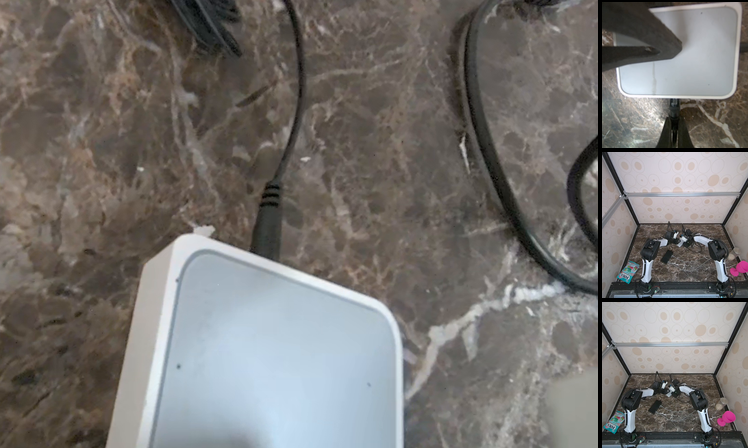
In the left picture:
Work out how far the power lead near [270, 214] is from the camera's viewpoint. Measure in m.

0.137 m

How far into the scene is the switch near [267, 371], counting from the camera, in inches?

4.1 in

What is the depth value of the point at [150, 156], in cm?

12.8 cm

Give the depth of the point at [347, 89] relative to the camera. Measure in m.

0.190 m

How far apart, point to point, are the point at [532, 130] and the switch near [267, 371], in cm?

21.1 cm

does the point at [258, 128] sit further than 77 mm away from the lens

yes

